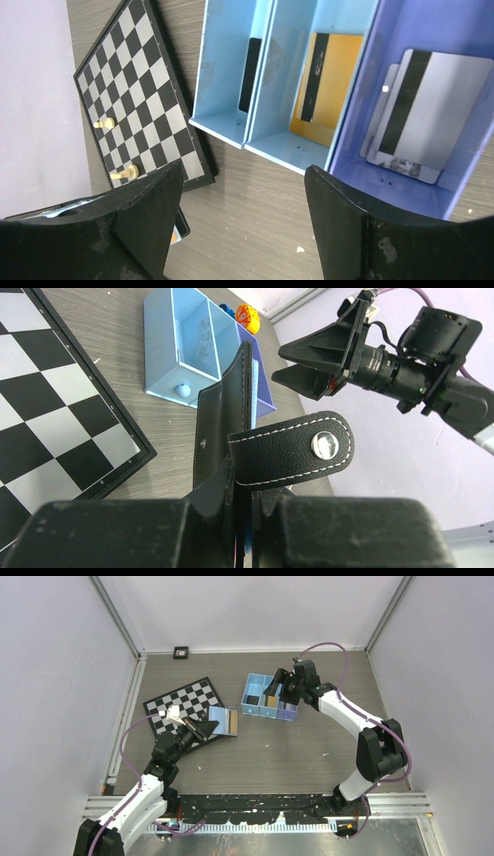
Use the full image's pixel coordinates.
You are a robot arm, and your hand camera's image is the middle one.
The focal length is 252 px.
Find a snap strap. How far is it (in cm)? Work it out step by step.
Location: (291, 448)
Edge pixels: (234, 466), (352, 436)
Size in pixels = sqrt((352 - 234)**2 + (466 - 436)**2) = 122 px
Real size ~ 3.9 cm
Depth = focal length * real size / size in pixels = 252 * 3.9 / 122 = 8.1 cm
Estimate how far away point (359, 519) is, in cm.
3.2
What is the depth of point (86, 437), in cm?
22.9
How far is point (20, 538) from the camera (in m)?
0.031
